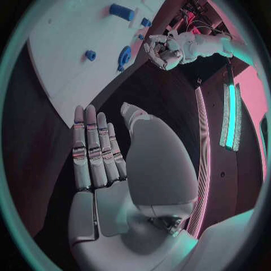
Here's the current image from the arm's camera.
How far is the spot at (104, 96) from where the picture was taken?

Approx. 30.4 centimeters.

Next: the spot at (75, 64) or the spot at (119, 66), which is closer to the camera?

The spot at (75, 64).

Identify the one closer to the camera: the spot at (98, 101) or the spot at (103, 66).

The spot at (103, 66).

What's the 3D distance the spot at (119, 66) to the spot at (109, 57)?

Approx. 8.0 centimeters.

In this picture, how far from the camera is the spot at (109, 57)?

Approx. 15.4 centimeters.

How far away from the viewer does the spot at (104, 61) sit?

Approx. 15.1 centimeters.

